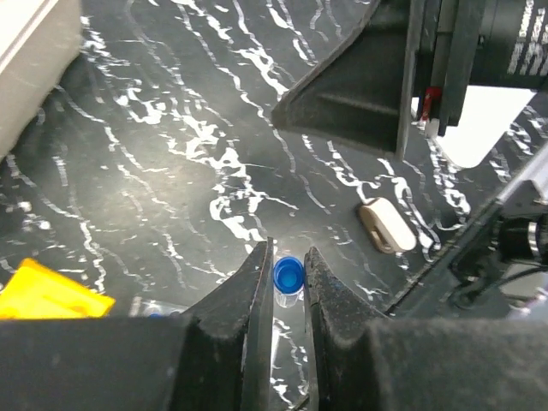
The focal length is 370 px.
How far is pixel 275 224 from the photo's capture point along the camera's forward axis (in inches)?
15.34

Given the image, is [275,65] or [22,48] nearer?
[22,48]

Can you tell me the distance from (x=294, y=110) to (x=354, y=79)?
1.53 inches

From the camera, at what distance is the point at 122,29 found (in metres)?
0.363

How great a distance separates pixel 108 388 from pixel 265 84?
0.402 meters

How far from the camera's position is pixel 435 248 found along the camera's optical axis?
0.452m

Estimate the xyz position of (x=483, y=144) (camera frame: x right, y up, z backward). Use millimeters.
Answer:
(282, 82, -480)

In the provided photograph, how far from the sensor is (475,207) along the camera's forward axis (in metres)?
0.482

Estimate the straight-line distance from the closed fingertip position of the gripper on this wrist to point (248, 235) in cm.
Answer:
23.3

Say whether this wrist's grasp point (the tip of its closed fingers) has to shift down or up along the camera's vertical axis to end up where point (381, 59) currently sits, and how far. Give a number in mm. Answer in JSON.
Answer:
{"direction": "up", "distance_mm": 87}

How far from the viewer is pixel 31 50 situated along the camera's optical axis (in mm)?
240

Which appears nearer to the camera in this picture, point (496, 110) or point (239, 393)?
point (239, 393)

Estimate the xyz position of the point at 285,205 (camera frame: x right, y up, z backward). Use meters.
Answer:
(0.013, 0.000, -0.396)

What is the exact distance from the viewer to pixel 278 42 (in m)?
0.415

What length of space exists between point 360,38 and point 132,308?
0.960ft

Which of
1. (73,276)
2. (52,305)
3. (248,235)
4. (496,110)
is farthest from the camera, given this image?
(496,110)

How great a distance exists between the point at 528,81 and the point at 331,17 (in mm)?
330

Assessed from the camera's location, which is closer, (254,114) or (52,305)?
(52,305)

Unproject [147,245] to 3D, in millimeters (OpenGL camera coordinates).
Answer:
(-116, -37, -348)

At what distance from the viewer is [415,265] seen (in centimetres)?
44.0

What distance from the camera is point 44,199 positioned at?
0.327 meters

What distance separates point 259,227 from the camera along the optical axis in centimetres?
38.4

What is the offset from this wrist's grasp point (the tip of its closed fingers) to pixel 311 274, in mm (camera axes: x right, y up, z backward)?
(5, -2, 38)

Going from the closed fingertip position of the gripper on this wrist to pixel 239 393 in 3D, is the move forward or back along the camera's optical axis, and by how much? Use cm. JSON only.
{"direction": "back", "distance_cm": 9.0}

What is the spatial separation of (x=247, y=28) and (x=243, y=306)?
0.386 metres

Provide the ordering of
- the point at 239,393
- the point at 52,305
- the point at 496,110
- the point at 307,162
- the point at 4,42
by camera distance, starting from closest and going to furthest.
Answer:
the point at 239,393 → the point at 4,42 → the point at 52,305 → the point at 307,162 → the point at 496,110

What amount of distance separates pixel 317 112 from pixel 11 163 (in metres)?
0.274
